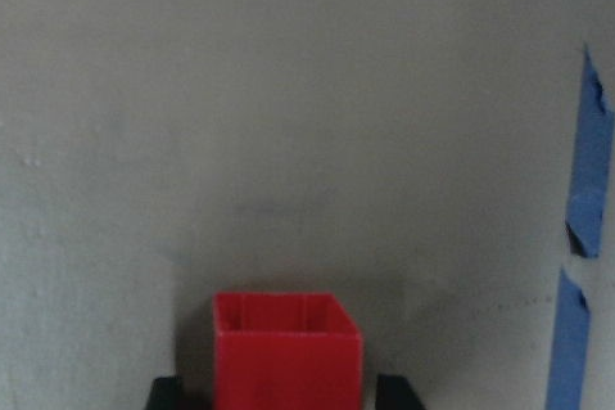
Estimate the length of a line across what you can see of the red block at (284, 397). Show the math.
Physical span ≈ 3.1 cm
Opposite edges: (215, 397), (361, 397)
Span in the image = 361 - 215 = 146 px
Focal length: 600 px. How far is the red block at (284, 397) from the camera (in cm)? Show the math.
Depth = focal length · physical span / span in the image = 600 · 3.1 / 146 = 12.7 cm
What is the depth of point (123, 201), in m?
0.15
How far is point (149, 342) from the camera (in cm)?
15.7
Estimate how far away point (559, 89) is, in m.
0.15
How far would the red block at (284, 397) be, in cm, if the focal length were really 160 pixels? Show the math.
Depth = focal length · physical span / span in the image = 160 · 3.1 / 146 = 3.4 cm
